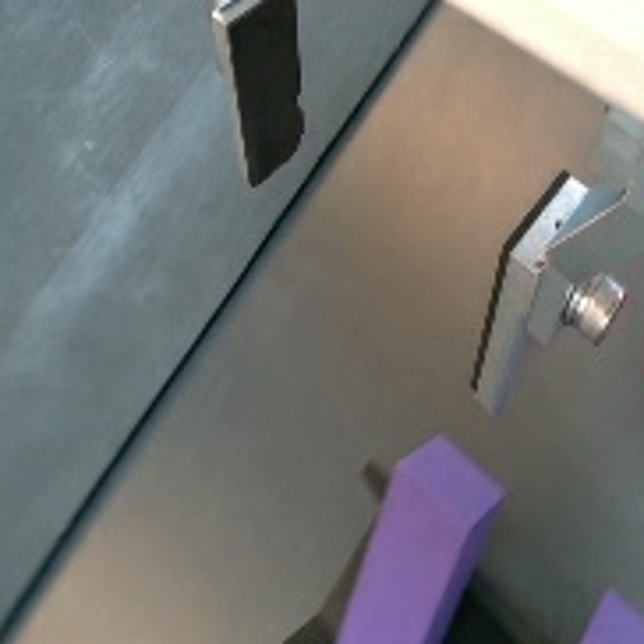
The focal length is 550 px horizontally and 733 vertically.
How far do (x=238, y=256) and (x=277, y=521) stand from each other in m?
0.13

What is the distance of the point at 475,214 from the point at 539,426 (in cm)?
10.4

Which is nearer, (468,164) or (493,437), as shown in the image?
(493,437)

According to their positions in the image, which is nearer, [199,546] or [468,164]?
[199,546]

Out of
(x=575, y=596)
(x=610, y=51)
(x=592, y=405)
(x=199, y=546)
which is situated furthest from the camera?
(x=199, y=546)

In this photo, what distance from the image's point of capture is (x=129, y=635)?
29.9cm

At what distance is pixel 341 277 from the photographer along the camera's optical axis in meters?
0.34

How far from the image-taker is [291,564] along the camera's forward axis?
0.28 m

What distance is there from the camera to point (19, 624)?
323mm

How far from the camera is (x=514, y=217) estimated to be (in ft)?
1.03

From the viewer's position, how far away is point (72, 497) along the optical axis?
12.94 inches

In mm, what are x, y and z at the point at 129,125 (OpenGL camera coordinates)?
(-115, 88, -340)

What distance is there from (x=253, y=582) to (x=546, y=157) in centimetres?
24.5

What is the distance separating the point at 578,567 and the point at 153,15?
32.7cm

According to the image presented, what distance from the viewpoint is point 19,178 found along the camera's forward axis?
0.32 metres

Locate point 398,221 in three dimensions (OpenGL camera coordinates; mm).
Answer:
(47, 46, -339)

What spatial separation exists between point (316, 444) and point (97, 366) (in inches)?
5.42

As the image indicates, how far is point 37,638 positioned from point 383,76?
13.52 inches

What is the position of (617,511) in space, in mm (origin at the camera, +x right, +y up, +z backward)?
(136, -65, -243)

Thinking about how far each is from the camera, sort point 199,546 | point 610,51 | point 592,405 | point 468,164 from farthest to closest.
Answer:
point 468,164 > point 199,546 > point 592,405 > point 610,51

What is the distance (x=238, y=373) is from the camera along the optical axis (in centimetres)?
33.7

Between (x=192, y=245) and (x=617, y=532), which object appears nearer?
(x=617, y=532)

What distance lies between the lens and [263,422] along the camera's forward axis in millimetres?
319
